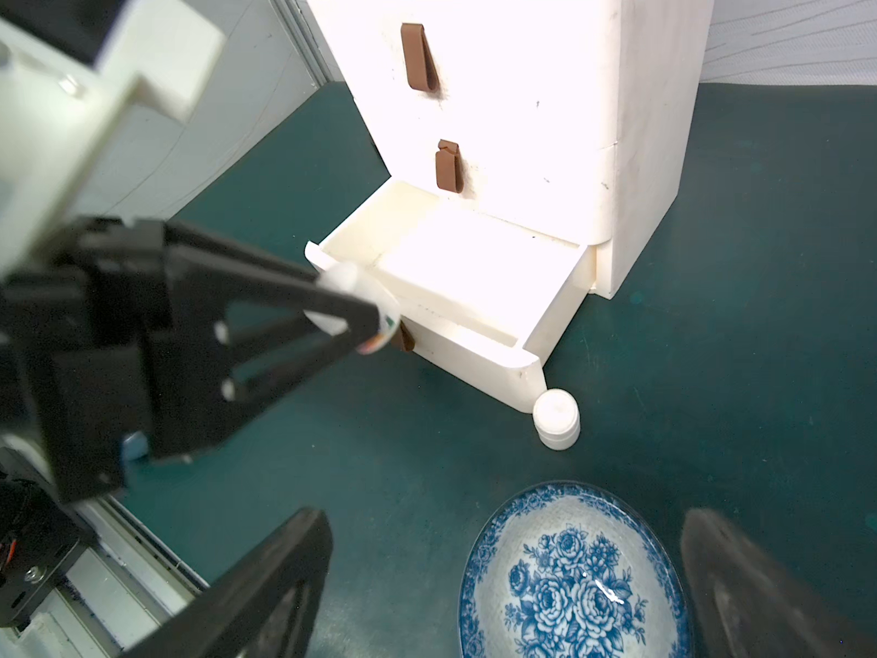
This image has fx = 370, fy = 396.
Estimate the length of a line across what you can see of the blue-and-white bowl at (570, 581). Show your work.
Physical size ~ 11.2 cm
Edges: (463, 569), (673, 569)
Apparent size = 673 - 463 = 210 px
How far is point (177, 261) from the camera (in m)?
0.12
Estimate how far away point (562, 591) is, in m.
0.23
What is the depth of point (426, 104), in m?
0.31
